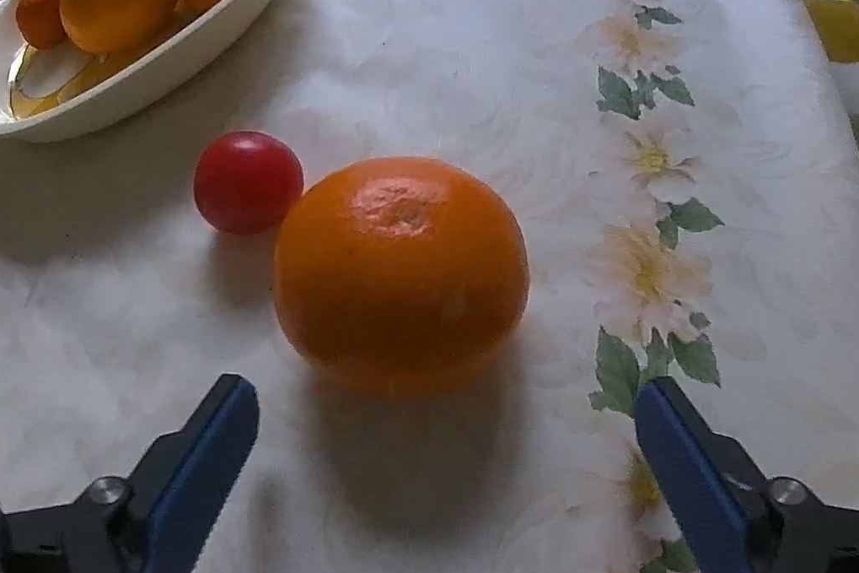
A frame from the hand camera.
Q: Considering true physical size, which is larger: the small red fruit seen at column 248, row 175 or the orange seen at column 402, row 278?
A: The orange
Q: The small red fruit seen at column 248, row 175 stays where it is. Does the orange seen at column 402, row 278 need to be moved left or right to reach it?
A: Left
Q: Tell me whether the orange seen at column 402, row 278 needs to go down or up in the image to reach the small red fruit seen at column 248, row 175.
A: Up
